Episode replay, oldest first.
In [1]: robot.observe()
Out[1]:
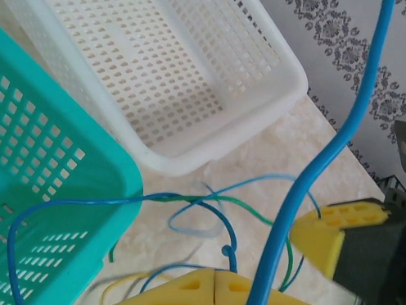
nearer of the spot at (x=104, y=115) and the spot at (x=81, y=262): the spot at (x=81, y=262)
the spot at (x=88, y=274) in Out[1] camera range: 17 cm
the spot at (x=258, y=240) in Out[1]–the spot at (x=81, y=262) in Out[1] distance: 25 cm
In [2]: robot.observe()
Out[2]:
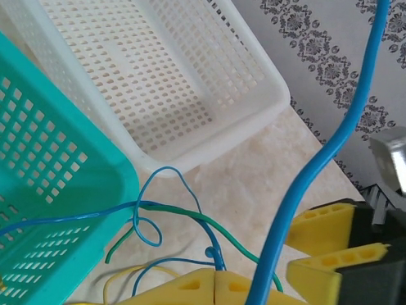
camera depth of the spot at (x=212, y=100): 47 cm
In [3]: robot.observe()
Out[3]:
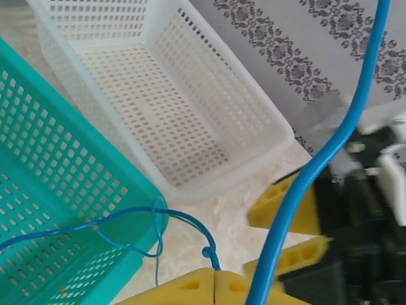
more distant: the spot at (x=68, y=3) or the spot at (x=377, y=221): the spot at (x=68, y=3)
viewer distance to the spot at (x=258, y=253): 46 cm
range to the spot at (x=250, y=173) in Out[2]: 47 cm
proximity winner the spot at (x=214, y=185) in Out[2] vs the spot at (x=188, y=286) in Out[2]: the spot at (x=188, y=286) in Out[2]
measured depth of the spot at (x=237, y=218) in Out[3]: 48 cm
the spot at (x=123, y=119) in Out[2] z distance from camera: 38 cm
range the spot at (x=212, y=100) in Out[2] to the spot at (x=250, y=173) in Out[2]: 12 cm
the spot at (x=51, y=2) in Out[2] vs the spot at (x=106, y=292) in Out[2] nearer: the spot at (x=106, y=292) in Out[2]
